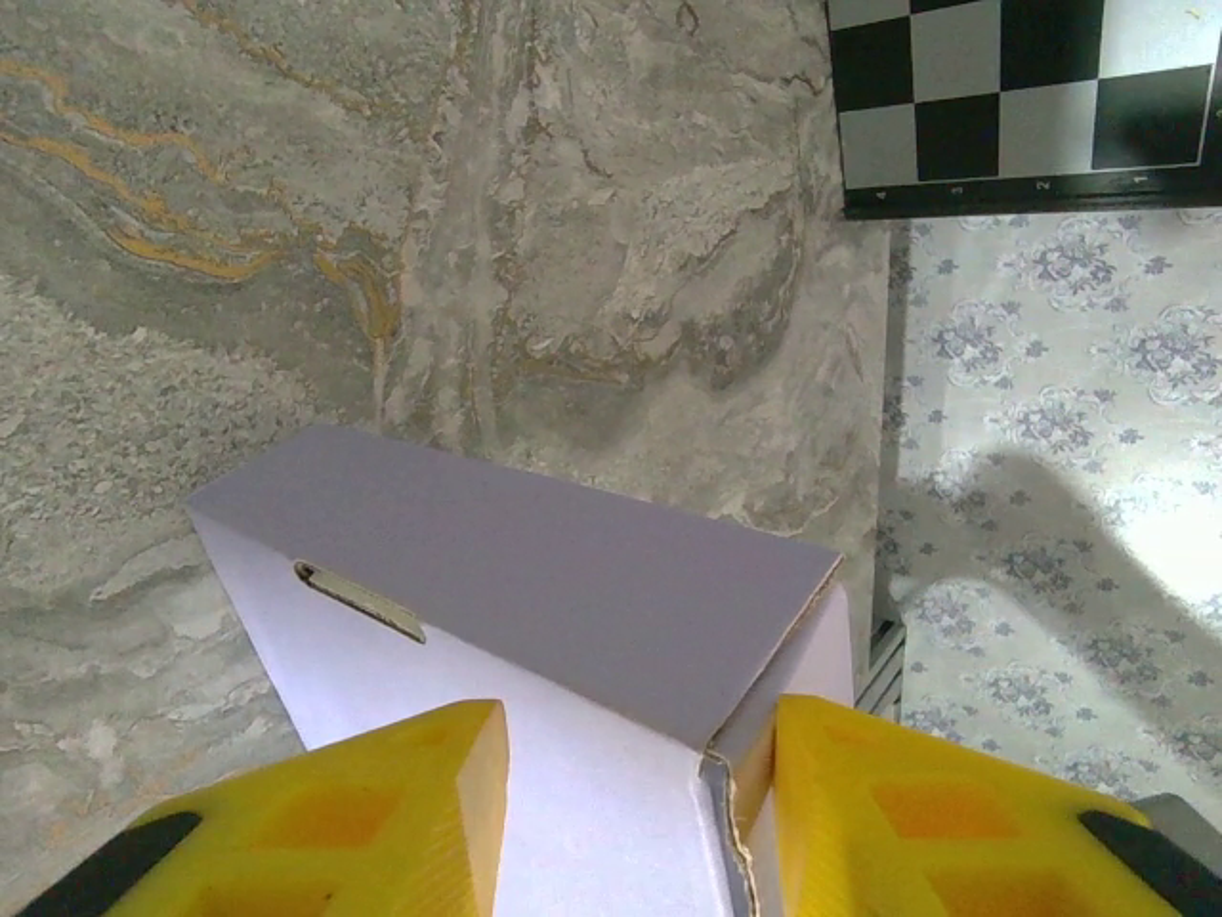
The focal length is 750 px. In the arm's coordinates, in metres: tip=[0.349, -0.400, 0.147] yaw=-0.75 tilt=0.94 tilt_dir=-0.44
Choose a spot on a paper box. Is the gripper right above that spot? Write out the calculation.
Paper box: pixel (638, 631)
Spot straight below the gripper: (630, 741)
Gap right in the picture ≈ 0.011 m
Gap up in the picture ≈ 0.009 m
Picture right, in the arm's axes = (cos(yaw), sin(yaw)) = (cos(-0.75), sin(-0.75)) = (0.732, -0.682)
Picture up, in the arm's axes = (-sin(yaw), cos(yaw)) = (0.682, 0.732)
Move = gap right · picture right + gap up · picture up = 0.011 · (0.732, -0.682) + 0.009 · (0.682, 0.732) = (0.014, -0.001) m
New position = tip + move = (0.349, -0.400) + (0.014, -0.001) = (0.363, -0.401) m
Length of the move = √(0.014² + (-0.001)²) = 0.014 m
Lined up (within 0.02 m)? 0.014 < 0.02, so yes
